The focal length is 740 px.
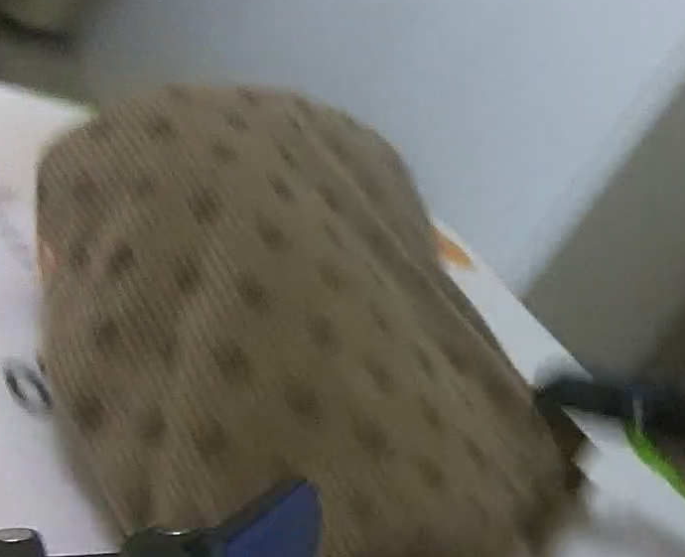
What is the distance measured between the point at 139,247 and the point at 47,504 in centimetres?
8.2

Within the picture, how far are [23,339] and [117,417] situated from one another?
7.1 cm

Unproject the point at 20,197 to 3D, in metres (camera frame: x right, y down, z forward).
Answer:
(-0.145, -0.036, 0.307)

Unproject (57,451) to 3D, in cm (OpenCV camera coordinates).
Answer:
(-9.1, 5.1, 21.7)

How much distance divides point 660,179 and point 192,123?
0.732 m

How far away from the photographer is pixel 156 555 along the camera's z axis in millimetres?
93

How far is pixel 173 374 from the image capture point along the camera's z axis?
20.9 centimetres

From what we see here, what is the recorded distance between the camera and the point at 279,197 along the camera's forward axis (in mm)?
251

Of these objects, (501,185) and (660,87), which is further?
(501,185)

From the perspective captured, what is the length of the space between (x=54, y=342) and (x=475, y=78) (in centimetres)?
76.3

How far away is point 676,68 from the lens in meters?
0.707

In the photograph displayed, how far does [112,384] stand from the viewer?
8.22 inches

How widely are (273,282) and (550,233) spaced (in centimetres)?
63.2

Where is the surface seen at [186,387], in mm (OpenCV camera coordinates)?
(-45, 30, 206)

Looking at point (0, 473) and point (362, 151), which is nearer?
point (0, 473)

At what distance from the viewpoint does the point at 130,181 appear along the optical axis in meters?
0.240

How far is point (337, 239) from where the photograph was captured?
258 millimetres

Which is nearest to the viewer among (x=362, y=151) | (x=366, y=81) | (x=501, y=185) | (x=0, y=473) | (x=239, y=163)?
(x=0, y=473)

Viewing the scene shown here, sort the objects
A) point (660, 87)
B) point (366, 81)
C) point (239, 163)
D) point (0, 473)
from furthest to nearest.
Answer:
point (366, 81) > point (660, 87) > point (239, 163) > point (0, 473)

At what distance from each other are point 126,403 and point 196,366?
0.92 inches

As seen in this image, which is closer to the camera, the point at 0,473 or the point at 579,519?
the point at 0,473

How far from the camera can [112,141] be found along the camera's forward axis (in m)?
0.251

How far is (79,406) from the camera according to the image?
20.7cm
